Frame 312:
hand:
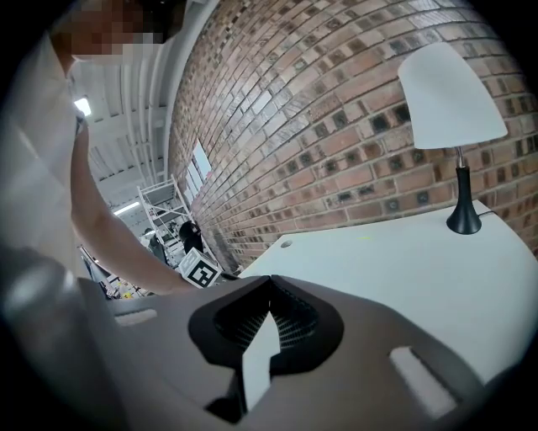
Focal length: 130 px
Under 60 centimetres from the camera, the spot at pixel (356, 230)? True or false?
true

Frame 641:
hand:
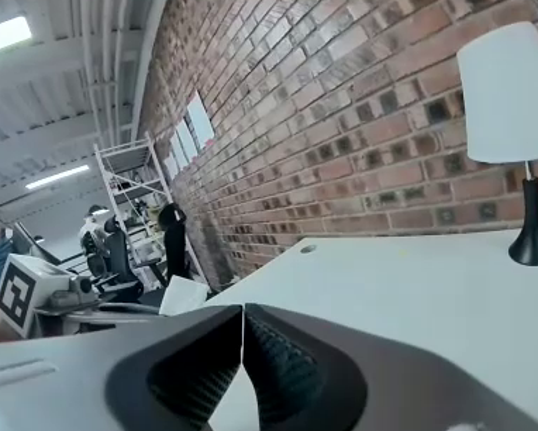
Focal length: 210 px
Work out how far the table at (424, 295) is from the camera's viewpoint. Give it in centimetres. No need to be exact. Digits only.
33

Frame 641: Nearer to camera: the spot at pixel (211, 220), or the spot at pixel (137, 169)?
spot at pixel (211, 220)

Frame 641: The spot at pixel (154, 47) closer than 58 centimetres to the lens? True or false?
false

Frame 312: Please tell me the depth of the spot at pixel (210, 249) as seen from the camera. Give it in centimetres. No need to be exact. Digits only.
202

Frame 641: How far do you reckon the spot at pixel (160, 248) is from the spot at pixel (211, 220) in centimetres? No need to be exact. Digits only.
110

